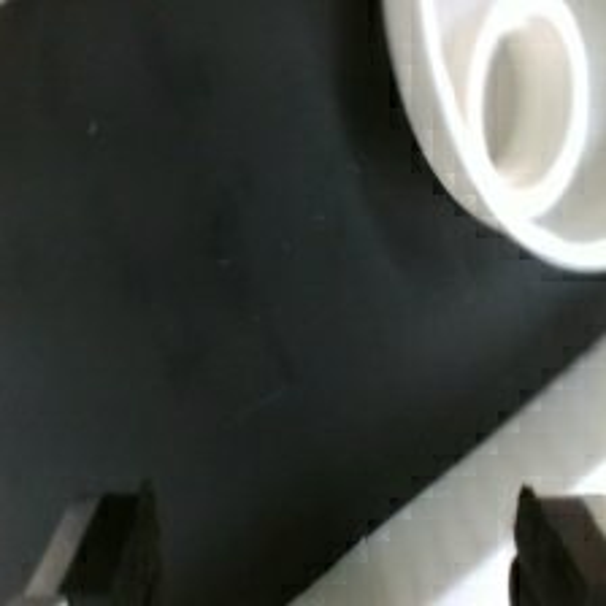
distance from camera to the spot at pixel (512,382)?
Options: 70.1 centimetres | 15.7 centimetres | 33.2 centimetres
15.7 centimetres
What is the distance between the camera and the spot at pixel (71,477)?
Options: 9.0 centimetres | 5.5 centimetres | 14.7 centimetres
14.7 centimetres
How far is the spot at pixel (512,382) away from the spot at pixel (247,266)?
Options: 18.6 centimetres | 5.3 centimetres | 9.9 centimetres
9.9 centimetres
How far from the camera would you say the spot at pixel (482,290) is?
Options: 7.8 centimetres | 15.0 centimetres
15.0 centimetres
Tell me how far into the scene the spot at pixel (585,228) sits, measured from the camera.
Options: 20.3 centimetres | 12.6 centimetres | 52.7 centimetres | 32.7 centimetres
12.6 centimetres
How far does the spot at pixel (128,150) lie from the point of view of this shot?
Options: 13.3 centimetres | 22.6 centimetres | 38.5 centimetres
13.3 centimetres
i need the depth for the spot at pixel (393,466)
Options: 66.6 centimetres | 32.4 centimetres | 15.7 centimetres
15.7 centimetres
